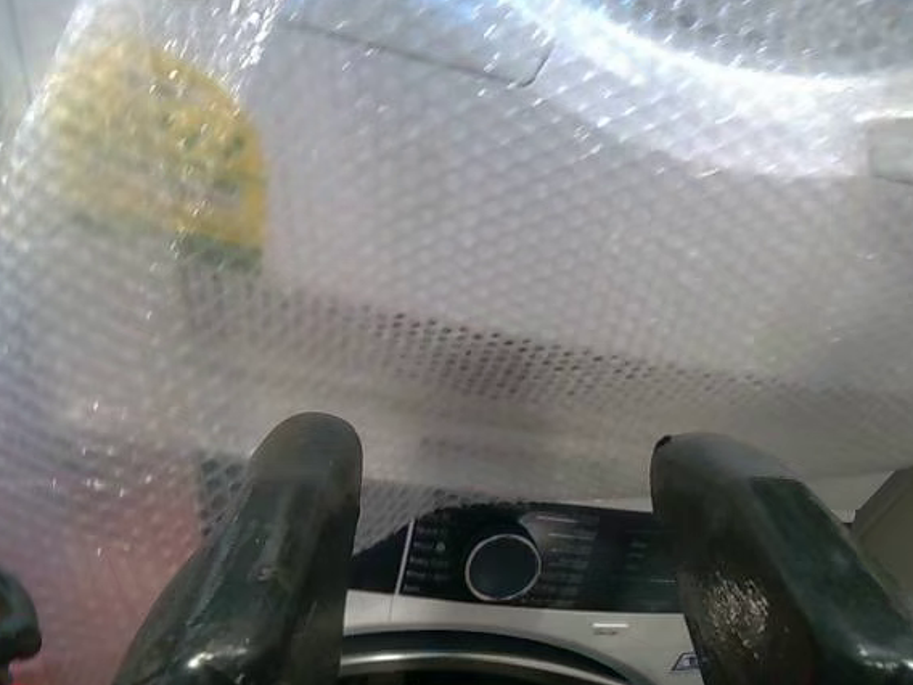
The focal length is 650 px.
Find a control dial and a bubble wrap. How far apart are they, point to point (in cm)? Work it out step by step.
Control dial: pixel (503, 558), depth ≈ 40.7 cm
Bubble wrap: pixel (532, 235), depth ≈ 25.6 cm
Difference in the image plane ≈ 16.8 cm
Depth difference = 40.7 − 25.6 = 15.1 cm
Distance = √(difference in the image plane² + depth difference²) = √(16.8² + 15.1²) = 22.6 cm
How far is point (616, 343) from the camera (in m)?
0.295
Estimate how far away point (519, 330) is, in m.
0.289
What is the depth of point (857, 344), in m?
0.313
